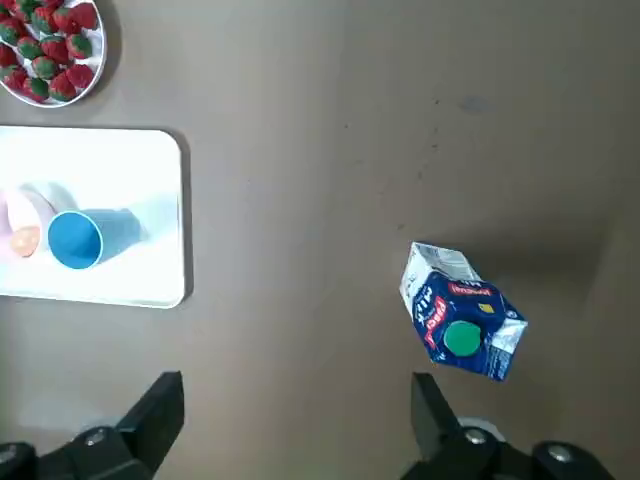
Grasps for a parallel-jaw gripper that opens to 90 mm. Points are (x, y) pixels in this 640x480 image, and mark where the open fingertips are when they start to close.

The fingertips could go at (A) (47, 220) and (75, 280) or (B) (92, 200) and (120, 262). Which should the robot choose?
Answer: B

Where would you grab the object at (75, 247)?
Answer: [[77, 204], [101, 269]]

